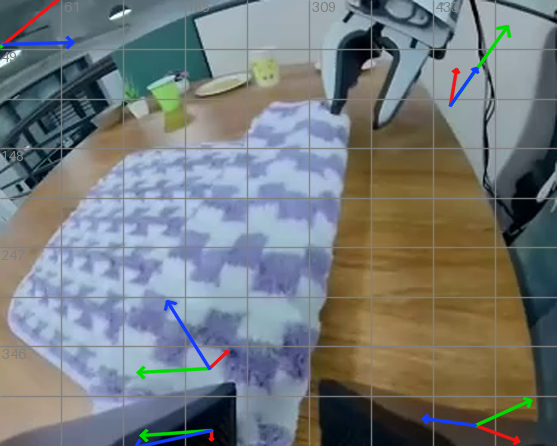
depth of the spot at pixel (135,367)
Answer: 12.8cm.
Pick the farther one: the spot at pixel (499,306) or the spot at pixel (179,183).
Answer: The spot at pixel (179,183).
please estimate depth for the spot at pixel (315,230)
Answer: 16.6cm.
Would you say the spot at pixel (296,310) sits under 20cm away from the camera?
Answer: Yes.
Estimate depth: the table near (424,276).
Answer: 15.0cm.
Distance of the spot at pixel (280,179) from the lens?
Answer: 20.8cm.
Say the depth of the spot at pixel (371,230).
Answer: 18.8cm.
